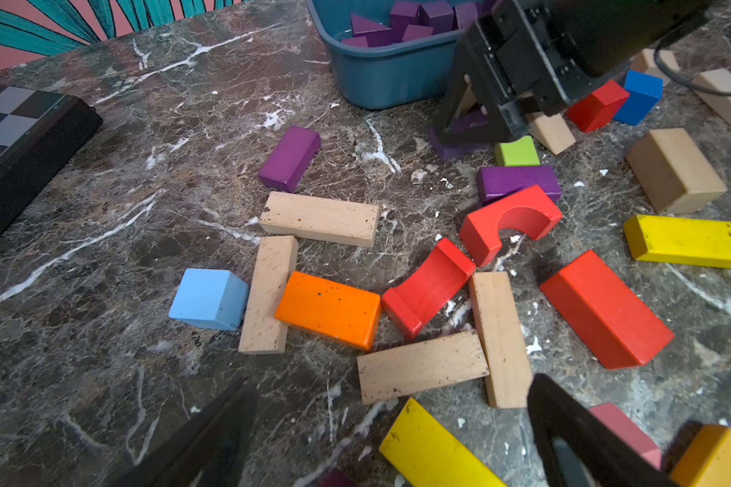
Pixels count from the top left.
- Counting pixel columns from the left edge, does the long yellow bar seen at [702, 243] sit in a lower-numbered column than the purple bar seen at [282, 170]?
A. no B. yes
- A.
- If the long yellow bar seen at [702, 243] were pushed straight away from the purple bar seen at [282, 170], which way would it move from the camera's view, left or right?
A. left B. right
- B.
- If the photo were cut along a vertical line running between the light blue cube seen at [211, 298] and the orange block seen at [327, 308], which piece would hold the light blue cube seen at [211, 298], the right or left one?
A. right B. left
- B.
- If this photo were rotated a quarter turn counterclockwise, would the light blue cube seen at [211, 298] end up below or above the orange block seen at [327, 308]?
A. below B. above
- A.
